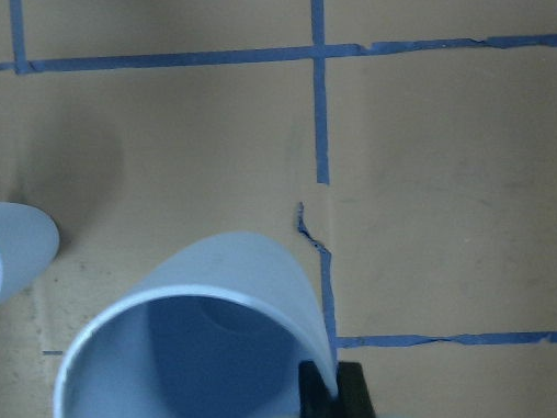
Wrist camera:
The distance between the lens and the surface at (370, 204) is 40.8 cm.
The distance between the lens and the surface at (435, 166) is 40.0 cm.
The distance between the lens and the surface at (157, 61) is 40.7 cm.
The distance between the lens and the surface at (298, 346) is 21.7 cm.
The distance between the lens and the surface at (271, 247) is 27.7 cm.
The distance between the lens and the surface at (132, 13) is 40.3 cm.
